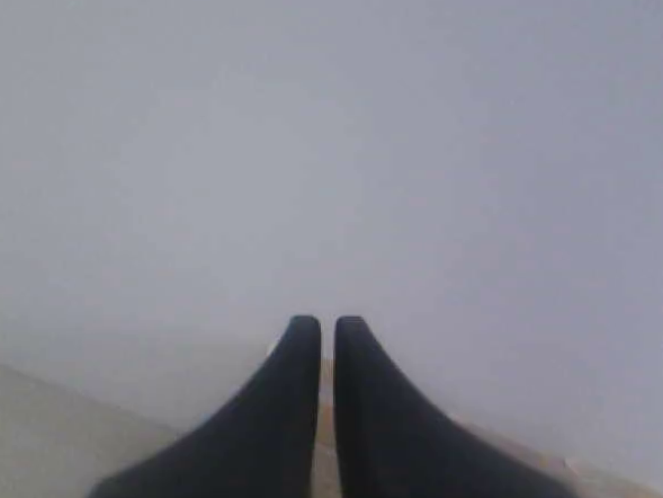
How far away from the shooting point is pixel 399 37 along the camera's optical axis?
64.6 centimetres

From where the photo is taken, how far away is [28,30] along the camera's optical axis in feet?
2.038

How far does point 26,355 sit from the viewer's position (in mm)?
667

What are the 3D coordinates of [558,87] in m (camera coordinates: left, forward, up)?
(-0.268, 0.650, 0.190)

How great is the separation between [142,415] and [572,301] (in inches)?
21.30

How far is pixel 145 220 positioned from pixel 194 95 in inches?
6.23

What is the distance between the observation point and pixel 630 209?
68.6 cm

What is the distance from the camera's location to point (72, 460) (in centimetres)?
55.6

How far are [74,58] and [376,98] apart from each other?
0.349m

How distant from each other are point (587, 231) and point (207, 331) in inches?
18.75

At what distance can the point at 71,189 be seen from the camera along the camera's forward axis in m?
0.648

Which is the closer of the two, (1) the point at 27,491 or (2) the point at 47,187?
(1) the point at 27,491

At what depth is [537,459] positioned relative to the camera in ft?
2.309

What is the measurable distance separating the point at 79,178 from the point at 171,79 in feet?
0.516

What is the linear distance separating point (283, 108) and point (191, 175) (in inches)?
5.29

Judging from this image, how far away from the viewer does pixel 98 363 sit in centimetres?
67.7

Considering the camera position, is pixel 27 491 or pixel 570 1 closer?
pixel 27 491

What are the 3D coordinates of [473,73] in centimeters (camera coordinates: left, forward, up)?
(-16.7, 64.8, 20.7)

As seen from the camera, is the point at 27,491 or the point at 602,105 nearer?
the point at 27,491

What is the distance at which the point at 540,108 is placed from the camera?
655 millimetres

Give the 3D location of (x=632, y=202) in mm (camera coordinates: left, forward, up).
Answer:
(-370, 687, 58)
